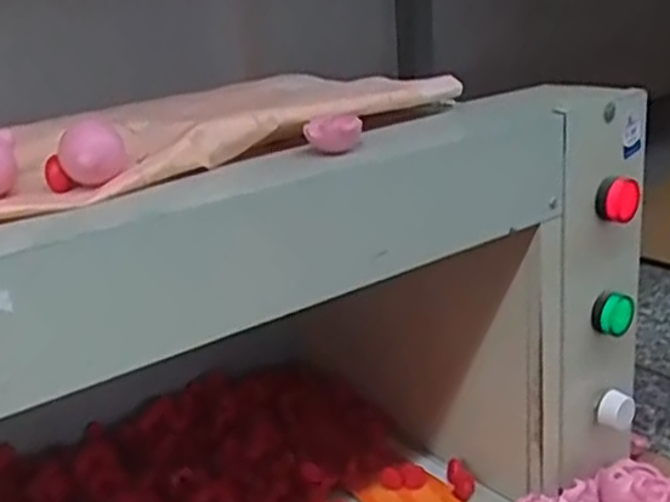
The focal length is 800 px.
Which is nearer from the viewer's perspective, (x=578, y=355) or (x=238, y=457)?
(x=578, y=355)

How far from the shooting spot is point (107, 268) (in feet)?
1.016

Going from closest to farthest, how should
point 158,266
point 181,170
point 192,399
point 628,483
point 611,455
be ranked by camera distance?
point 158,266 < point 181,170 < point 628,483 < point 611,455 < point 192,399

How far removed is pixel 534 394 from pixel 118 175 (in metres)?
0.281

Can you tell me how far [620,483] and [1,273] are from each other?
0.386 metres

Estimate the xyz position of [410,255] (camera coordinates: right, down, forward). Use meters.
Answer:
(0.044, 0.002, 0.462)

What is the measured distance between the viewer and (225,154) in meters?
0.386

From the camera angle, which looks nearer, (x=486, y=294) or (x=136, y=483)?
(x=486, y=294)

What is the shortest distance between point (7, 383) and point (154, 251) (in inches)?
2.83

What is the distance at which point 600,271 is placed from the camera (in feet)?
1.634

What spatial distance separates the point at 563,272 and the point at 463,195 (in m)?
0.091

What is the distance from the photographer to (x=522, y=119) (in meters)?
0.454

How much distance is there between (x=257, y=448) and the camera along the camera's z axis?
59.4cm

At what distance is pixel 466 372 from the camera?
22.24 inches

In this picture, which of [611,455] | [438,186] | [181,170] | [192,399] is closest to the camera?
[181,170]

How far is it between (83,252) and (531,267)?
0.890ft

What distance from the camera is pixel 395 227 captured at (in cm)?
44.9

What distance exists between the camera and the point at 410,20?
863 mm

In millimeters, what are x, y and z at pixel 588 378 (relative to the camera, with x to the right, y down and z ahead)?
(167, 84, 528)

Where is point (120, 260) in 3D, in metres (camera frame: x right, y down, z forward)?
(-0.082, 0.003, 0.311)

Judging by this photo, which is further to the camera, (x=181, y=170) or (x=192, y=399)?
(x=192, y=399)

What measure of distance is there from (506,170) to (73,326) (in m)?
0.253

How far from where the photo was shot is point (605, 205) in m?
0.476
